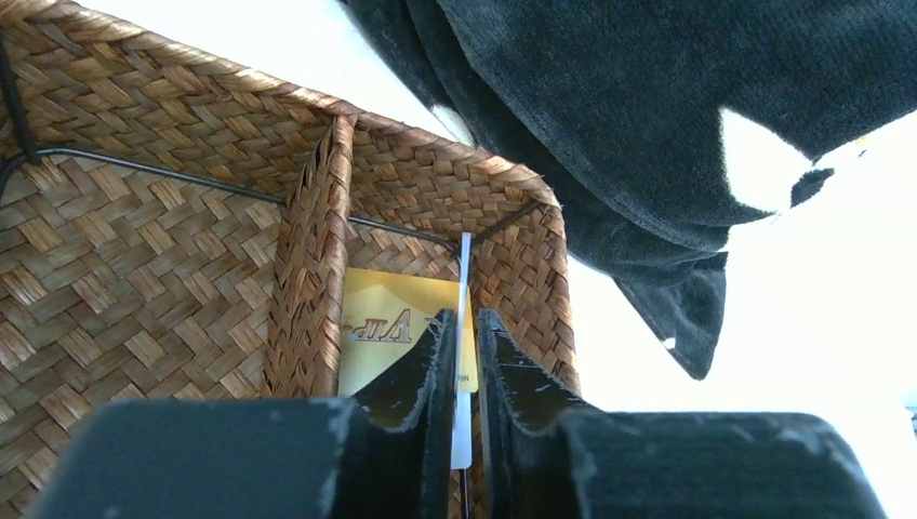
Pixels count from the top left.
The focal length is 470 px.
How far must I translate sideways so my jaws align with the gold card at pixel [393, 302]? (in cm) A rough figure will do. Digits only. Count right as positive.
-3

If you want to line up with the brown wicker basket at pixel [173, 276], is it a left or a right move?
left

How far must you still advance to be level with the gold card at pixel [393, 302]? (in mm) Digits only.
38

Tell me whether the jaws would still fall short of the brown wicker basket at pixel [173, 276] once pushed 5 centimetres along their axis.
no

